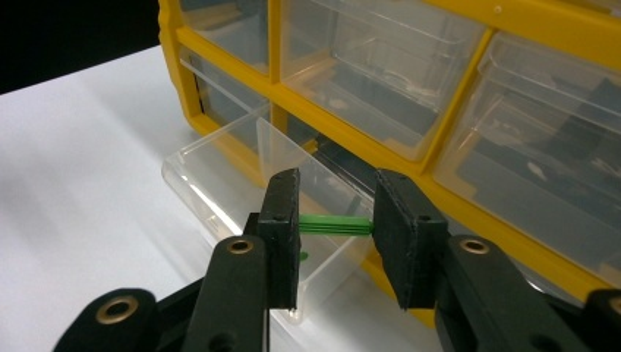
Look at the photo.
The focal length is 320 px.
Q: I need to know which of the point at (x=402, y=43) and the point at (x=525, y=49) is farther from the camera. Tell me briefly.
A: The point at (x=402, y=43) sits farther back.
Q: I need to know which of the point at (x=413, y=217) and the green pin at (x=336, y=225) is farther from the camera. Tell me briefly.
A: The green pin at (x=336, y=225) sits farther back.
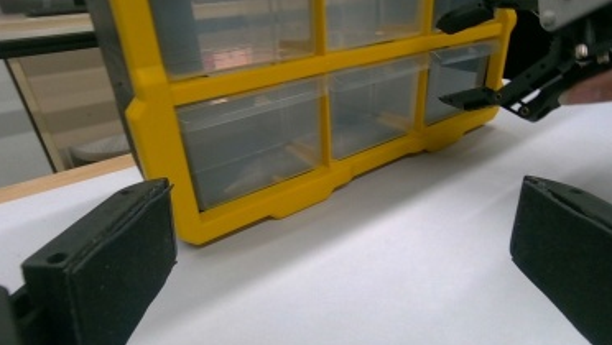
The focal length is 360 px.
Q: I need to know which of the point at (x=588, y=285) and the point at (x=533, y=299) is farther from the camera. Tell me briefly.
A: The point at (x=533, y=299) sits farther back.
Q: I need to know which of the point at (x=27, y=135) and the organizer at (x=234, y=78) is farther from the camera. Tell me briefly.
A: The point at (x=27, y=135) sits farther back.
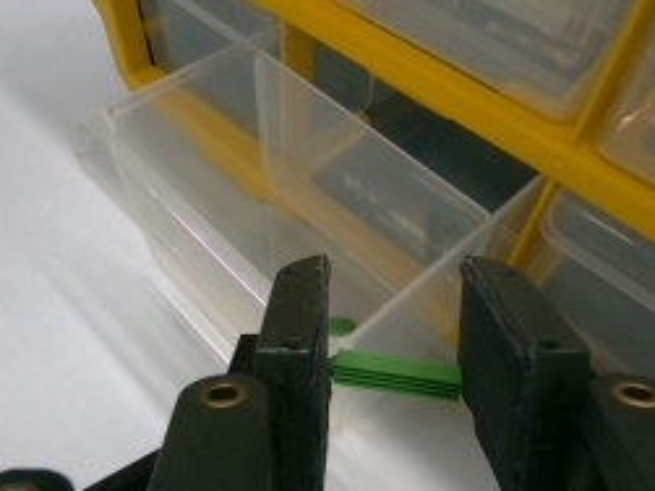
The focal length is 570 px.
Q: I need to know which of the point at (x=157, y=27) and the point at (x=442, y=458) is farther from the camera. Tell me briefly.
A: The point at (x=157, y=27) sits farther back.
Q: I need to know which of the point at (x=61, y=458) and the point at (x=648, y=27) is farther from the camera. Tell me briefly.
A: The point at (x=61, y=458) sits farther back.
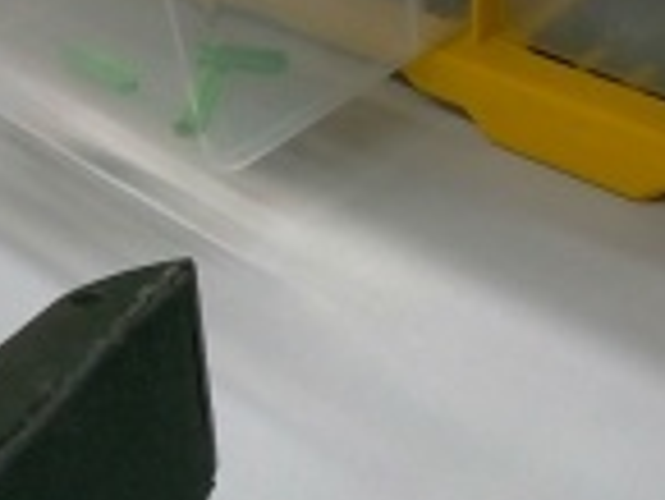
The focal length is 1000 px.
Q: I need to know which of the point at (x=529, y=199) and the point at (x=460, y=364) is farther from the camera. Tell me briefly.
A: The point at (x=529, y=199) sits farther back.
